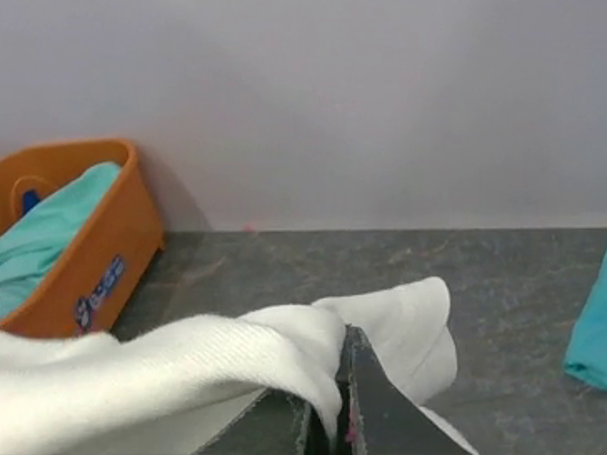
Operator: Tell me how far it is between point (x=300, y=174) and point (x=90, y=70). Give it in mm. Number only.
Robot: 317
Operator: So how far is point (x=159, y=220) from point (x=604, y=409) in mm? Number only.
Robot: 673
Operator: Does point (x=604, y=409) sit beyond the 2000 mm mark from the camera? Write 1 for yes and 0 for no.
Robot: 0
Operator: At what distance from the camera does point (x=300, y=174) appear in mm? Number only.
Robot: 922
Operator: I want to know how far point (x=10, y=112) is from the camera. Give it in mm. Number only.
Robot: 1009
